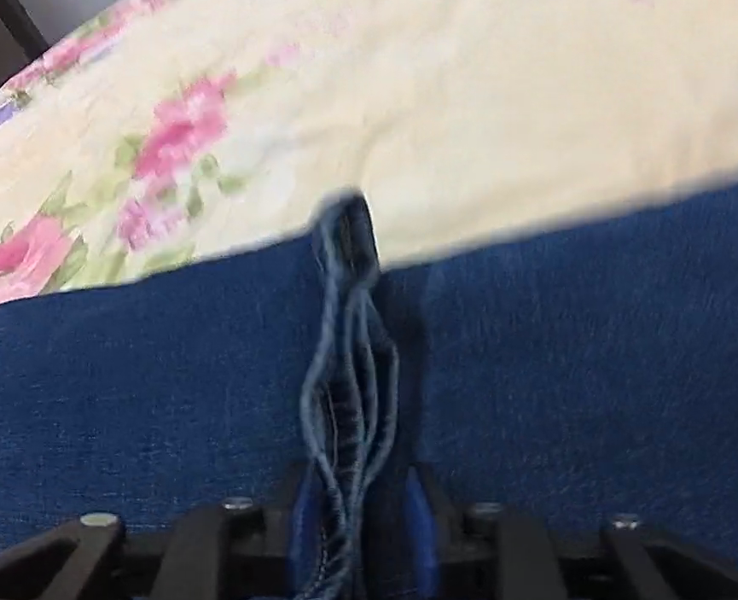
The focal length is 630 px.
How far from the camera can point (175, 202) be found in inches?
13.74

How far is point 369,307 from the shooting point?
0.631 feet

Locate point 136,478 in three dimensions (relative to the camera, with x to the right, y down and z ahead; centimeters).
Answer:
(-8.0, 6.1, 20.4)

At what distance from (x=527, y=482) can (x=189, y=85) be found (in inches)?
17.02

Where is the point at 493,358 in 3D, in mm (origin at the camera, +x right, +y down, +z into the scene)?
(38, 17, 189)

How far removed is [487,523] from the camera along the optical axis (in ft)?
0.31

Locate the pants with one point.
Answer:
(666,367)

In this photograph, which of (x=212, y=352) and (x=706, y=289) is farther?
(x=212, y=352)

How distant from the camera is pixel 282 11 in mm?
522

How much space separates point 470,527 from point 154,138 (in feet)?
1.32

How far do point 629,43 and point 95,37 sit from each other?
862mm

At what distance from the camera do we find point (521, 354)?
0.19 metres

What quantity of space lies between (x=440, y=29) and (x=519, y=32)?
0.189 ft

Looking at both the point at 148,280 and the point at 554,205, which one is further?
the point at 148,280

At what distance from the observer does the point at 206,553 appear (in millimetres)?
79

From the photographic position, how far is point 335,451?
0.16 meters

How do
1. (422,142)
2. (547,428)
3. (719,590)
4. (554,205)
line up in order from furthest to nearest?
(422,142) > (554,205) > (547,428) > (719,590)

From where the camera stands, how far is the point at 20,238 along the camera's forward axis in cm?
42.4
